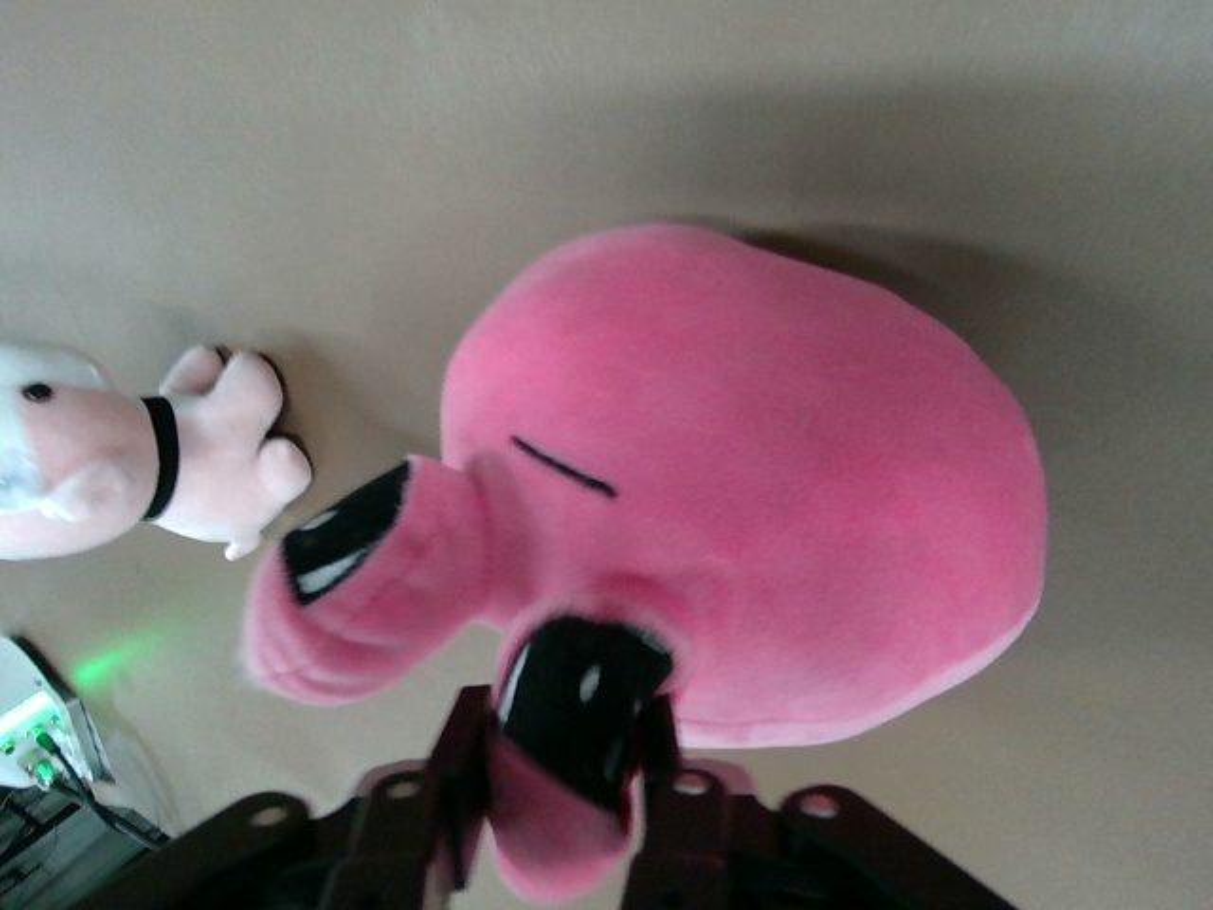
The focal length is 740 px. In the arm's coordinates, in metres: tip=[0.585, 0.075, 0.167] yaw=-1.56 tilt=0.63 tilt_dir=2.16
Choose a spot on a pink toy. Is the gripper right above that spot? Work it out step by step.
Pink toy: pixel (730, 484)
Spot straight below the gripper: (799, 449)
Error right in the image ~ 0.022 m (as if seen from straight overhead; perspective puts the point's pixel left of the landing spot)
Error up in the image ~ 0.050 m (as if seen from straight overhead; perspective puts the point's pixel below the landing spot)
Image right, in the arm's axes = (cos(yaw), sin(yaw)) = (cos(-1.56), sin(-1.56)) = (0.011, -1.000)
Image up, in the arm's axes = (-sin(yaw), cos(yaw)) = (1.000, 0.011)
Move = error right * image right + error up * image up = 0.022 * (0.011, -1.000) + 0.050 * (1.000, 0.011) = (0.050, -0.021) m
New position = tip + move = (0.585, 0.075) + (0.050, -0.021) = (0.635, 0.054) m
Distance to move = sqrt(0.050**2 + (-0.021)**2) = 0.054 m
Lined up (within 0.02 m)? 0.054 >= 0.02, so no
